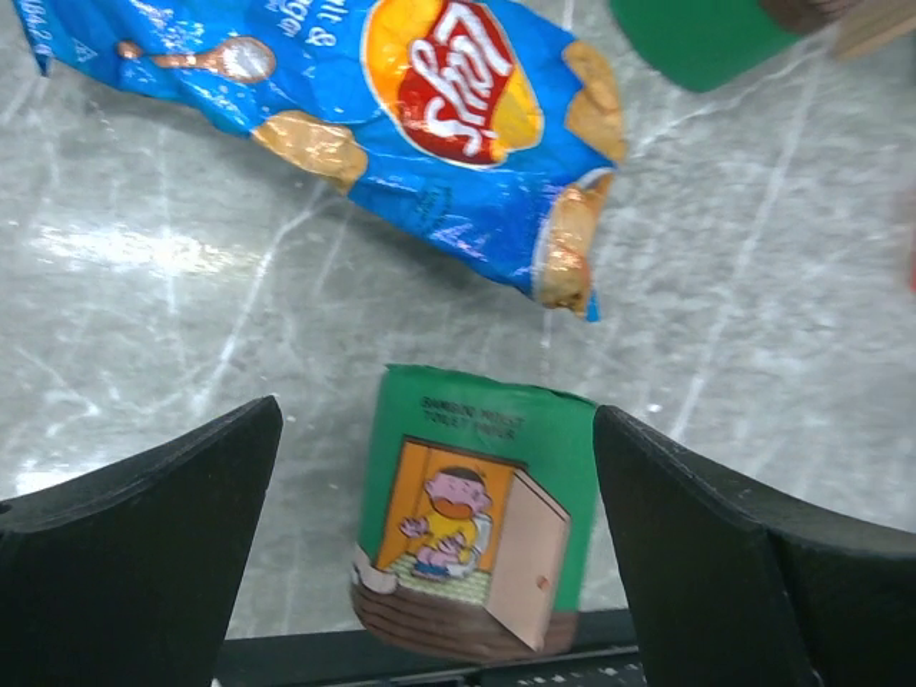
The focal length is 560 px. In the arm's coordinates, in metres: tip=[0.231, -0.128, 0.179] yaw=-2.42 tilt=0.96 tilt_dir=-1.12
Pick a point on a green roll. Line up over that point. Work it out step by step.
Green roll: pixel (481, 494)
Where the gripper would land: (336, 386)
Gap right in the image ≈ 0.042 m
Gap up in the image ≈ -0.038 m
Image right, in the arm's axes = (cos(yaw), sin(yaw)) = (cos(-2.42), sin(-2.42)) = (-0.751, -0.661)
Image up, in the arm's axes = (-sin(yaw), cos(yaw)) = (0.661, -0.751)
Move = gap right × image right + gap up × image up = 0.042 × (-0.751, -0.661) + (-0.038) × (0.661, -0.751) = (-0.057, 0.001) m
New position = tip + move = (0.231, -0.128) + (-0.057, 0.001) = (0.174, -0.127) m
Distance to move = √((-0.057)² + 0.001²) = 0.057 m
Lined up before the move (within 0.02 m)? 0.057 ≥ 0.02, so no
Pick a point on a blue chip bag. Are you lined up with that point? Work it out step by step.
Blue chip bag: pixel (463, 118)
Where the gripper would land: (336, 386)
Gap right in the image ≈ 0.044 m
Gap up in the image ≈ 0.126 m
Image right, in the arm's axes = (cos(yaw), sin(yaw)) = (cos(-2.42), sin(-2.42)) = (-0.751, -0.661)
Image up, in the arm's axes = (-sin(yaw), cos(yaw)) = (0.661, -0.751)
Move = gap right × image right + gap up × image up = 0.044 × (-0.751, -0.661) + 0.126 × (0.661, -0.751) = (0.050, -0.124) m
New position = tip + move = (0.231, -0.128) + (0.050, -0.124) = (0.281, -0.252) m
Distance to move = √(0.050² + (-0.124)²) = 0.134 m
Lined up (within 0.02 m)? 0.134 ≥ 0.02, so no
